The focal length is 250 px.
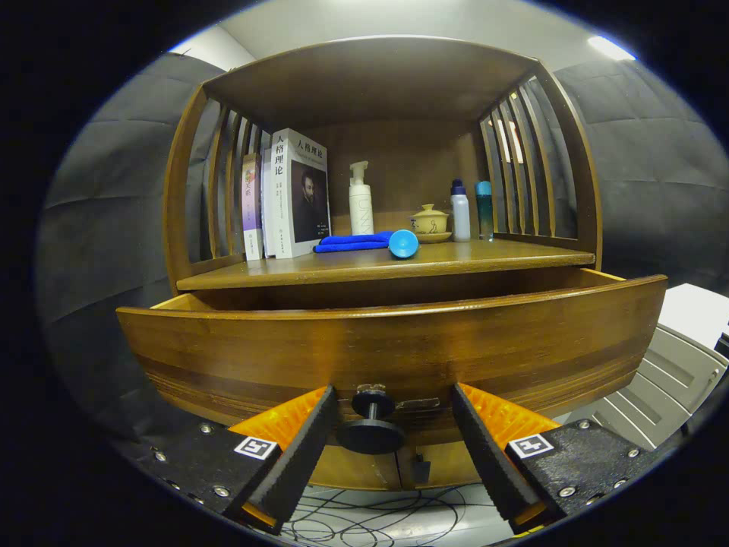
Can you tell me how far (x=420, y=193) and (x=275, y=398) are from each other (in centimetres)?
53.9

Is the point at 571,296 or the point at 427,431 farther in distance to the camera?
the point at 427,431

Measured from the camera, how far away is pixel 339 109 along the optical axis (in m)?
0.442

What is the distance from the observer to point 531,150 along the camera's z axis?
30.6cm

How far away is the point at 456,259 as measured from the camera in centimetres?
23.1

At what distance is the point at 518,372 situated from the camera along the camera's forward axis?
5.13 inches

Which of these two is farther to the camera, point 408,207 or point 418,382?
point 408,207

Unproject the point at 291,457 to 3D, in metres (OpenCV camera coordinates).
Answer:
(-0.031, 0.079, 0.065)

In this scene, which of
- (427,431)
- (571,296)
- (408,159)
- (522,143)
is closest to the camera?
(571,296)

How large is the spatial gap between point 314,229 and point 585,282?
1.470 feet

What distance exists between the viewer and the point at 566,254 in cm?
21.3

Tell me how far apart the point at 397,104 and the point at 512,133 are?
25.7cm

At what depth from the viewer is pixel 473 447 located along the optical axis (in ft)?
0.265

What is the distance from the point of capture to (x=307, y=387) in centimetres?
14.7

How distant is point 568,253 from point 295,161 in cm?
45.0

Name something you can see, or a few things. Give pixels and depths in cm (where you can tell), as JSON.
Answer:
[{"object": "saucer", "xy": [433, 238], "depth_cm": 43.6}, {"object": "folded blue cloth", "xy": [351, 243], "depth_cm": 42.4}, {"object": "strip light", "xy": [609, 47]}, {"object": "white pump bottle", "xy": [360, 201], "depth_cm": 45.5}, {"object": "teal bottle", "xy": [482, 210], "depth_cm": 45.8}, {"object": "drawer", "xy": [392, 349], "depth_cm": 13.4}]

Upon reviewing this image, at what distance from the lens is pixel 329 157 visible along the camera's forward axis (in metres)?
0.540

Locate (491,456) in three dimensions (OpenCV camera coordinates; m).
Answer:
(0.045, 0.080, 0.058)
